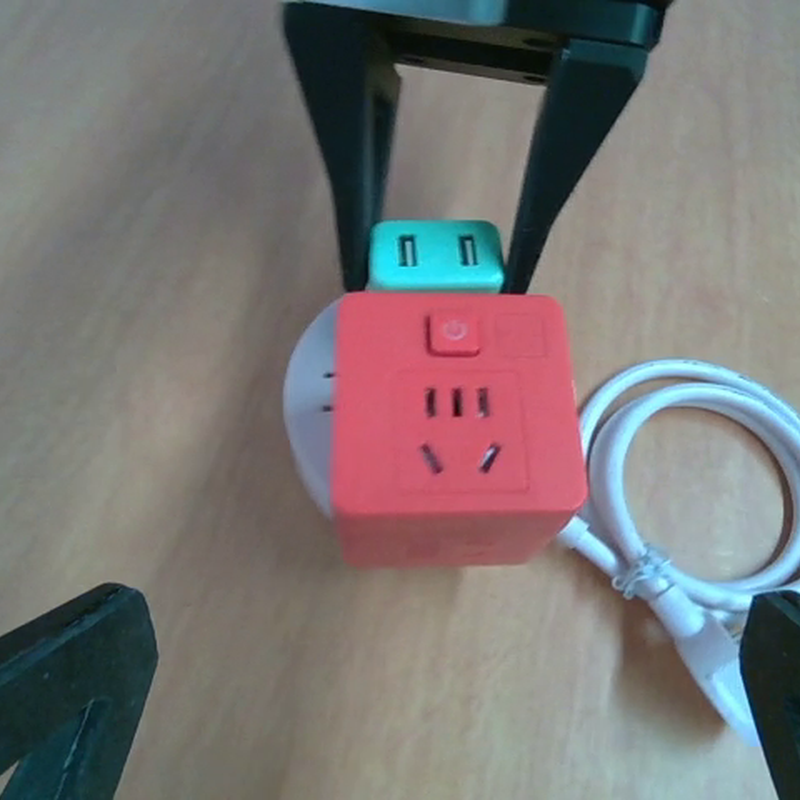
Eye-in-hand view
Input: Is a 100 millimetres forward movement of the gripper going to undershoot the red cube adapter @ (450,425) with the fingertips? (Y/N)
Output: N.
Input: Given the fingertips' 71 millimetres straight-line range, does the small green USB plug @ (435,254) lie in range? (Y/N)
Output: N.
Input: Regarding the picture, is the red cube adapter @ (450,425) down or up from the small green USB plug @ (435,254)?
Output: down
